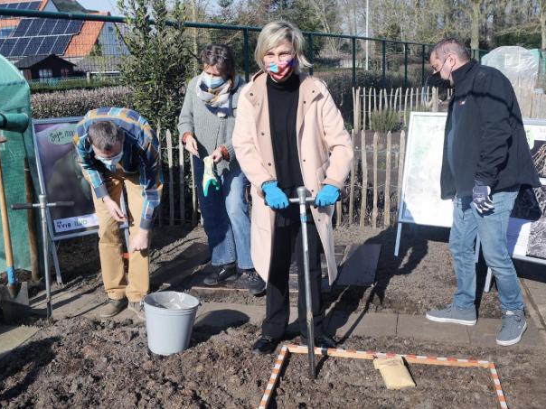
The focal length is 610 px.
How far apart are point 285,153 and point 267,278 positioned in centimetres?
77

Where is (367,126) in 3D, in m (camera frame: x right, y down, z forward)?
(2.45, -2.02, 15.72)

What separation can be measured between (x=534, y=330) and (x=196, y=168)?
9.38 feet

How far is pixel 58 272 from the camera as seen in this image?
5.23m

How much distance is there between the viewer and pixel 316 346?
3789mm

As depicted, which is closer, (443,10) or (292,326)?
(292,326)

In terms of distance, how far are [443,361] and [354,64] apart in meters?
11.4

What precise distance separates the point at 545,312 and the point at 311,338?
1971 millimetres

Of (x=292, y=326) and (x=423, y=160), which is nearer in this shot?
(x=292, y=326)

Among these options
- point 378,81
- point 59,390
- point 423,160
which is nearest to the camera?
point 59,390

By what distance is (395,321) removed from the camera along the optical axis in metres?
4.30

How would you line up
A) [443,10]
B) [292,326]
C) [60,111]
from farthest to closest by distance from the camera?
1. [443,10]
2. [60,111]
3. [292,326]

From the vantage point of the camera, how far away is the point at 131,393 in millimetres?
3337

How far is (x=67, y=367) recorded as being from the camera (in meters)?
3.67

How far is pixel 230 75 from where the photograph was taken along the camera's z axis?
4.67 metres

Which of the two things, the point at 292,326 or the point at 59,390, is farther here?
the point at 292,326

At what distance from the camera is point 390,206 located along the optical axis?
22.1 feet

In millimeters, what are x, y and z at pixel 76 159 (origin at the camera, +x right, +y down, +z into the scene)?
(-1800, -414, 5546)

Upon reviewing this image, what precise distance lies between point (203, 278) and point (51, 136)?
1.85 meters

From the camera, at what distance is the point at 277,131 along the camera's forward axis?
345cm

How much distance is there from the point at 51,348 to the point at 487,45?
39485 millimetres

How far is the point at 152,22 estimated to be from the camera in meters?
6.34

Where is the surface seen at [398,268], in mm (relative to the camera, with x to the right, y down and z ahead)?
(1098, 563, 5307)
